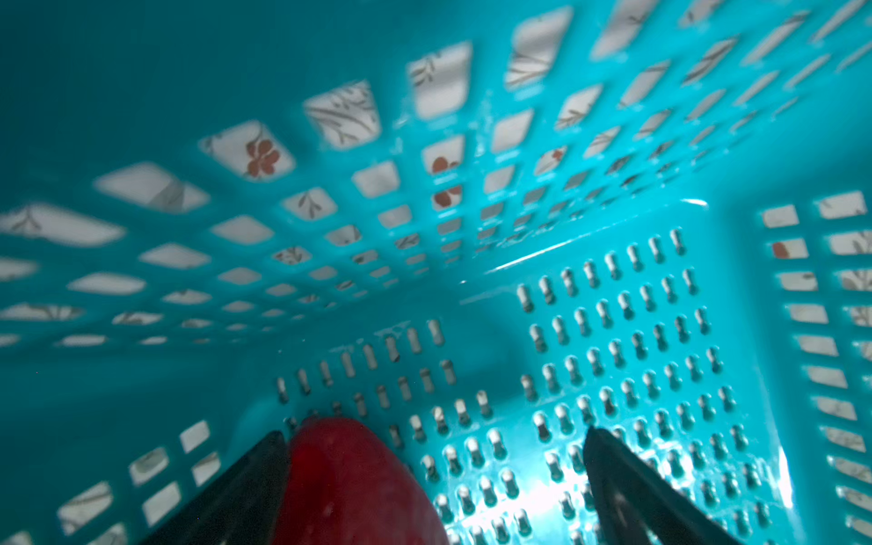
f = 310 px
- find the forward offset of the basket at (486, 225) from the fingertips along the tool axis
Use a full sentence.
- The approach-axis offset between the TCP and the basket at (486, 225) is 0.029 meters.
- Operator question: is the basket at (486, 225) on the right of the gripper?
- Yes.
